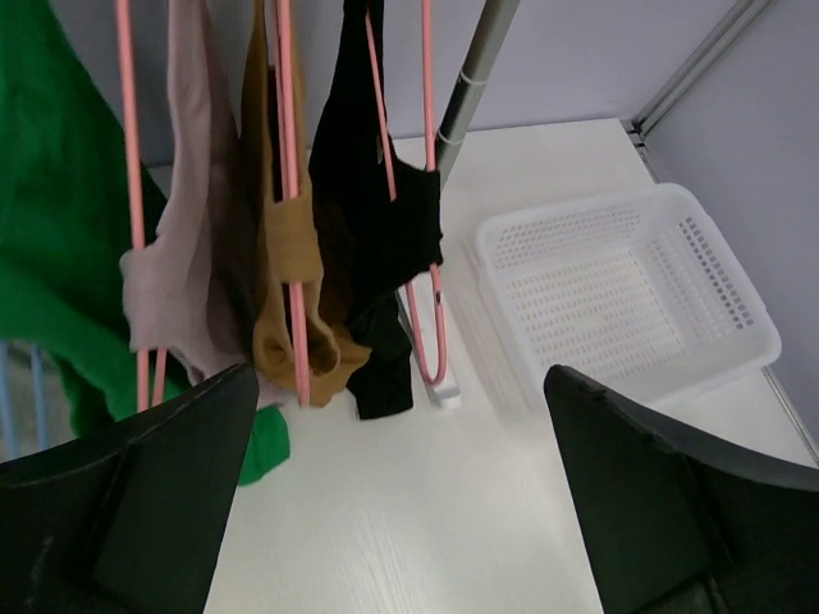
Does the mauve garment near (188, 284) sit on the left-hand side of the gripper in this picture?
Yes.
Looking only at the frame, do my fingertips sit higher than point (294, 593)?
Yes.
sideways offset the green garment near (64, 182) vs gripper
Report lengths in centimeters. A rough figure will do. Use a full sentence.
Measured sideways from the fingers, the position of the green garment near (64, 182) is 19 cm left.
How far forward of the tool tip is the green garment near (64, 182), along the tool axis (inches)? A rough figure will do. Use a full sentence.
In the pointing direction, the distance still to close between the jaws and the green garment near (64, 182) is 6 in.
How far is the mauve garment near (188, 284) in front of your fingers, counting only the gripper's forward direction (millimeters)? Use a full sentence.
The gripper's remaining advance to be level with the mauve garment near (188, 284) is 114 mm.
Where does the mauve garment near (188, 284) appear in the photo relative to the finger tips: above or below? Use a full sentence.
The mauve garment near (188, 284) appears above the finger tips in the photo.
